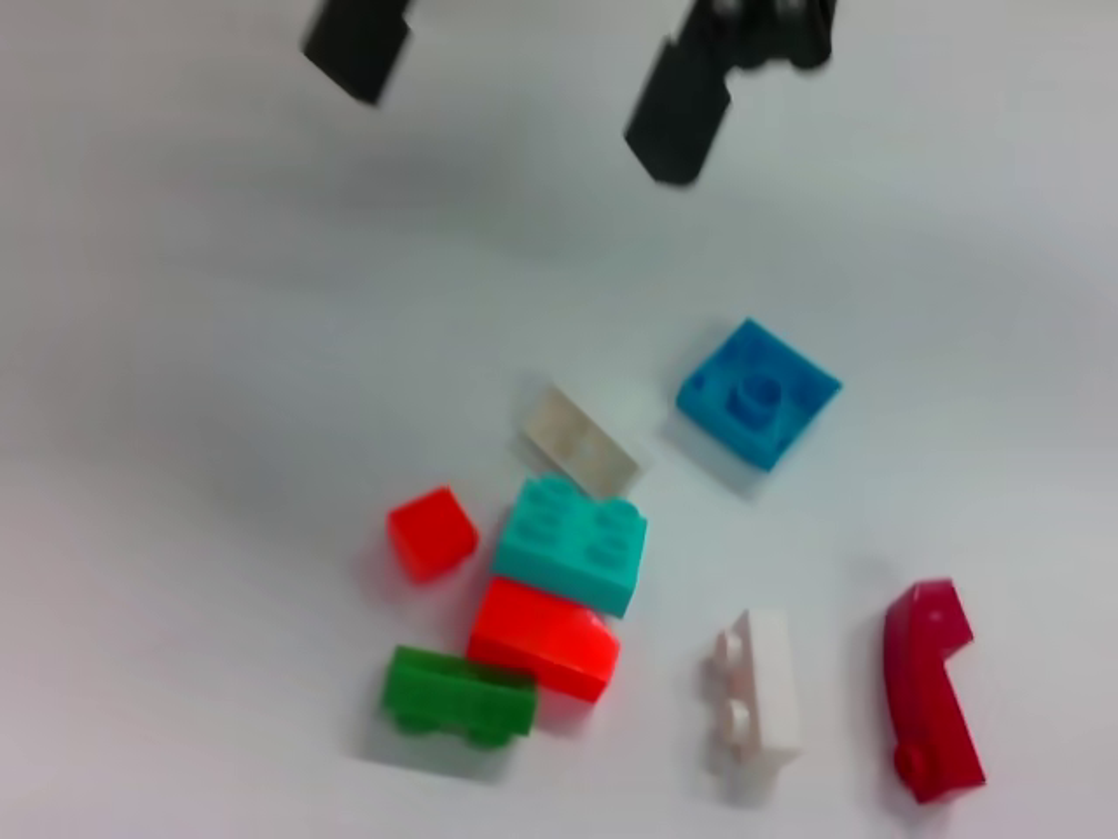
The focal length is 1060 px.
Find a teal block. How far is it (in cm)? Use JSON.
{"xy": [572, 546], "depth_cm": 23.4}
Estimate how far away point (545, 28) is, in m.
0.357
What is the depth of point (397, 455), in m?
0.261
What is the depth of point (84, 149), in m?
0.299
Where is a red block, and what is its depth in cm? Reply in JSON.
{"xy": [530, 630], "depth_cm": 22.6}
